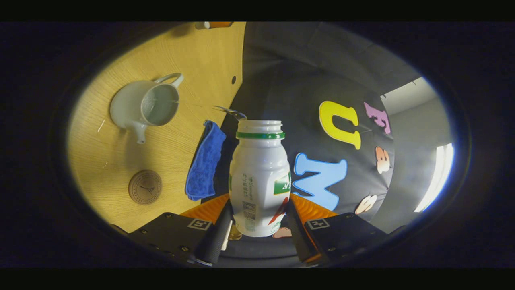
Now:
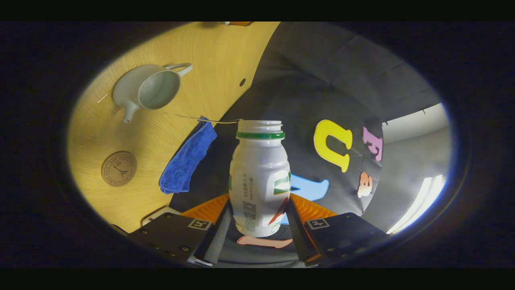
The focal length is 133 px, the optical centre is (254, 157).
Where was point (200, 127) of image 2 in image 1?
[209, 131]
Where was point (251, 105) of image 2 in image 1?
[249, 100]
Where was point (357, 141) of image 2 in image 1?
[362, 116]
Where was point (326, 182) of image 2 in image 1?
[343, 162]
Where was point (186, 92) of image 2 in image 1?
[184, 101]
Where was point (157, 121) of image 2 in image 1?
[166, 135]
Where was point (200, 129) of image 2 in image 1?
[209, 133]
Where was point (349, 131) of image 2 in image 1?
[351, 108]
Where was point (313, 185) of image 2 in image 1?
[332, 167]
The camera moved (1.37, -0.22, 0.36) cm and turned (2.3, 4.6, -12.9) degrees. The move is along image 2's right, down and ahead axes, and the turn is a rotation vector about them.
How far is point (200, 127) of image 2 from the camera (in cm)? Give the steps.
In image 1: (209, 131)
Lens distortion: too large to triangulate
Estimated depth: about 33.4 cm
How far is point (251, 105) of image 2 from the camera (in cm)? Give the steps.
In image 1: (249, 100)
Lens distortion: too large to triangulate
Estimated depth: about 60.0 cm
